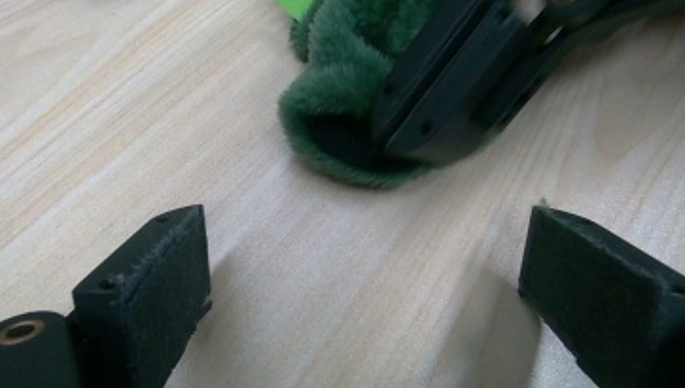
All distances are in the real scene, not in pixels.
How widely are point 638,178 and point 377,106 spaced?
85 mm

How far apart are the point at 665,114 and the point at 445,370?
0.365 feet

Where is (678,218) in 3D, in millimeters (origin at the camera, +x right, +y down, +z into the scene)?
(94, 7, 117)

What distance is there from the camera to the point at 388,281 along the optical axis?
10.5cm

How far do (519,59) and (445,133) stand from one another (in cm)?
2.1

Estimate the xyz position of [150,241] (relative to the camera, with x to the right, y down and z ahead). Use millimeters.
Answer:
(-33, 8, 69)

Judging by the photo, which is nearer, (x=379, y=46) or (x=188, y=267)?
(x=188, y=267)

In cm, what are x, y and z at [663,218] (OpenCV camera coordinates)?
(9.0, 0.7, 11.7)

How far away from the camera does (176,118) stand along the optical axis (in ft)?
0.423

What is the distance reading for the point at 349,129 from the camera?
105mm

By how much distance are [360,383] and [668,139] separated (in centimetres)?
12.0

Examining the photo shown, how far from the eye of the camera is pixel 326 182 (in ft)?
0.390

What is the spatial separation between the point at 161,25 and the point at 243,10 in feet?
0.099

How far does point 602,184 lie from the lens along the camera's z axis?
0.121 meters

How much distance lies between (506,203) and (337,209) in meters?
0.048

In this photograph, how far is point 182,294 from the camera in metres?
0.075

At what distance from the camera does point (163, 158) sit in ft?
0.398

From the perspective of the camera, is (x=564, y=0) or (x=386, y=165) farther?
(x=386, y=165)

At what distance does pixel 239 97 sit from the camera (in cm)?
13.4

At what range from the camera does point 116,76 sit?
137 millimetres
